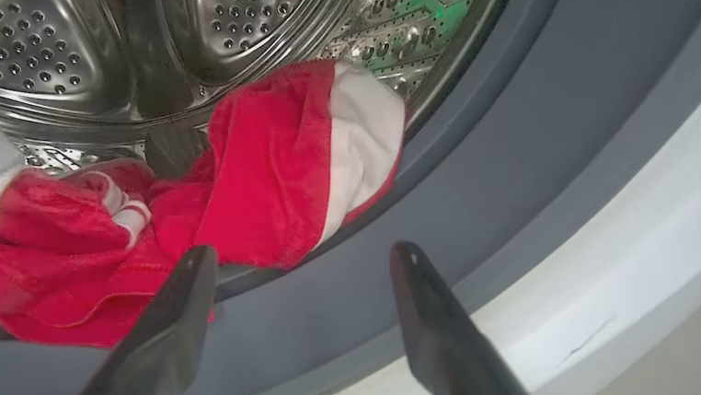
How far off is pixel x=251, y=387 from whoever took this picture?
approximately 16.9 cm
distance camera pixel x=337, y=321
approximately 17.9 cm
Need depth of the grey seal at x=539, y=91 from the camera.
approximately 14.6 cm
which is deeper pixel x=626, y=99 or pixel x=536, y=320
pixel x=536, y=320
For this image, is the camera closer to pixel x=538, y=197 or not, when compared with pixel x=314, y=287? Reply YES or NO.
YES
